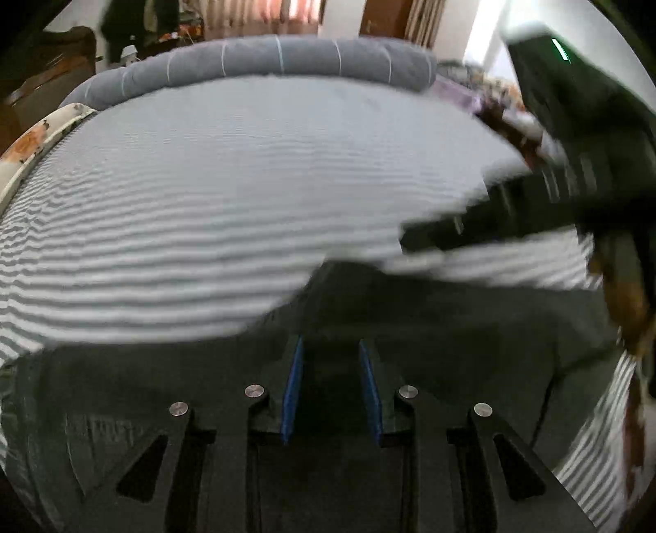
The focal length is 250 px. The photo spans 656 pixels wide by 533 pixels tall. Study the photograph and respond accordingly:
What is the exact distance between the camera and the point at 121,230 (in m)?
0.183

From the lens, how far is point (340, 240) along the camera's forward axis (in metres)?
0.211

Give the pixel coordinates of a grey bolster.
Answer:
(267,62)

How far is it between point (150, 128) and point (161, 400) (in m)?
0.469

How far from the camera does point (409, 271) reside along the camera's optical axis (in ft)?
0.662

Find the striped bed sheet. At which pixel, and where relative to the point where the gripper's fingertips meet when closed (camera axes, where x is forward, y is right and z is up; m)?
(246, 197), offset (0.097, -0.079, 0.112)

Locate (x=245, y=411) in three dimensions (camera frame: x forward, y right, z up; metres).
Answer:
(0.066, -0.025, -0.041)

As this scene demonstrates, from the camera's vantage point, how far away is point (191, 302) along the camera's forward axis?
158 mm

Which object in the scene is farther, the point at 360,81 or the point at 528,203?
the point at 360,81

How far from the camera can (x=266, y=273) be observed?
18.1 centimetres

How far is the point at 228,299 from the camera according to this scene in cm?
16.4

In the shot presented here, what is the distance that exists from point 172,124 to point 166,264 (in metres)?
0.350

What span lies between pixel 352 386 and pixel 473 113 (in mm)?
2228

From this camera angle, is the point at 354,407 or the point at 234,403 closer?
the point at 234,403

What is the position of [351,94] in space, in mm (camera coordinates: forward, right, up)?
(546, 61, 489)

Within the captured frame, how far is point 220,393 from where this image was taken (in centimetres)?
11.2

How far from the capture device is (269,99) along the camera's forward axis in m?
0.432

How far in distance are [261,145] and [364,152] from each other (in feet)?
0.461

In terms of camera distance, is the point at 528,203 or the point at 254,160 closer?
the point at 528,203
